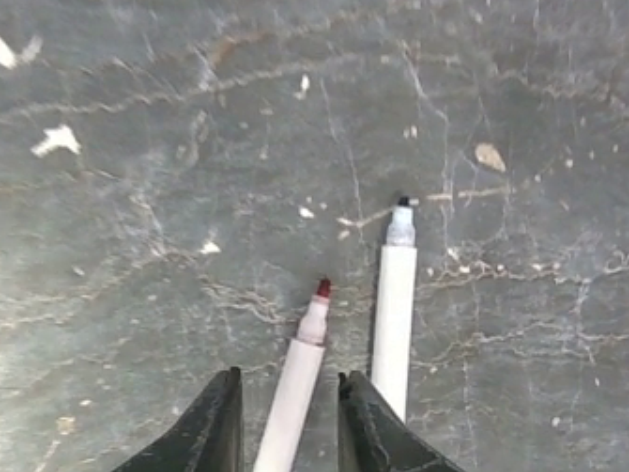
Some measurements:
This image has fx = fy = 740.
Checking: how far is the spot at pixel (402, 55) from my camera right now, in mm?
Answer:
~195 millimeters
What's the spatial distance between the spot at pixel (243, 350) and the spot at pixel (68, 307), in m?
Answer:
~0.046 meters
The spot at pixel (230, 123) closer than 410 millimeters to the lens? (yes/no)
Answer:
yes
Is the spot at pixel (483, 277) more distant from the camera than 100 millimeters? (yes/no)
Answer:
yes
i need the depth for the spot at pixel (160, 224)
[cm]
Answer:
~18.8 centimeters
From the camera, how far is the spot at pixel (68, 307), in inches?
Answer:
~7.3 inches
